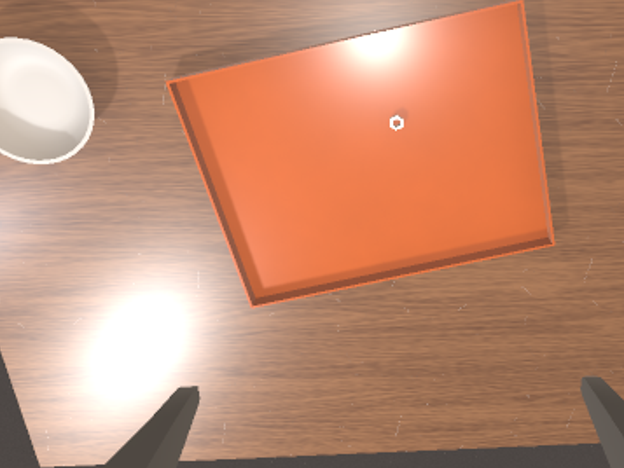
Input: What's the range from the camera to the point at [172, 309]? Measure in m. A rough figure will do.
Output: roughly 0.50 m
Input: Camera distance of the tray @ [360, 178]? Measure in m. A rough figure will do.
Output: roughly 0.42 m
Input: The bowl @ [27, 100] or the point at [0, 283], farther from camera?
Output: the point at [0, 283]
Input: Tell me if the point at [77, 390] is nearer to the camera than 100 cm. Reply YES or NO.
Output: YES
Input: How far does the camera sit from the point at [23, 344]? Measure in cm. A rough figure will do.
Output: roughly 53 cm
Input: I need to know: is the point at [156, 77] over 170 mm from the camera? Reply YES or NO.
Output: YES
